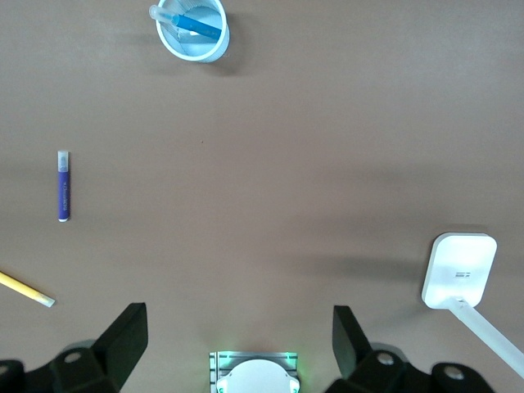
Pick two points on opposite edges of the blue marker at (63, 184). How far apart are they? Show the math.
Real size ≈ 12.9 cm
Edge pixels: (63, 151), (63, 221)
Size in the image = 221 - 151 = 70 px
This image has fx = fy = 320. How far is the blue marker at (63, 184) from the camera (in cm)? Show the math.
Depth = focal length · real size / size in the image = 320 · 12.9 / 70 = 59.0 cm
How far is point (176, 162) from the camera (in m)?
0.556
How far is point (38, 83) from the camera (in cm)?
51.7
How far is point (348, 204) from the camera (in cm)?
58.3
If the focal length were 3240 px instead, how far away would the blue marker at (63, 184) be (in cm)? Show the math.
Depth = focal length · real size / size in the image = 3240 · 12.9 / 70 = 597.1 cm
